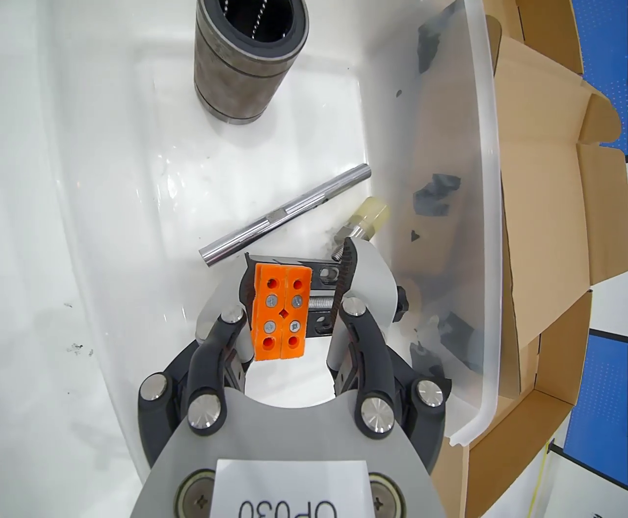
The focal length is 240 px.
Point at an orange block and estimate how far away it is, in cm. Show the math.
Location: (282, 286)
Edge pixels: (276, 358), (284, 265)
Size in pixels = sqrt((284 - 276)**2 + (358 - 265)**2) = 93 px
True size ~ 5.3 cm
Depth = focal length * true size / size in pixels = 240 * 5.3 / 93 = 13.7 cm
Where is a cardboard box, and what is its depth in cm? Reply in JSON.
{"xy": [548, 231], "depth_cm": 24.8}
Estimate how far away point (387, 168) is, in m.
0.19
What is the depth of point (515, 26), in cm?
28.0
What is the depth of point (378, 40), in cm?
17.1
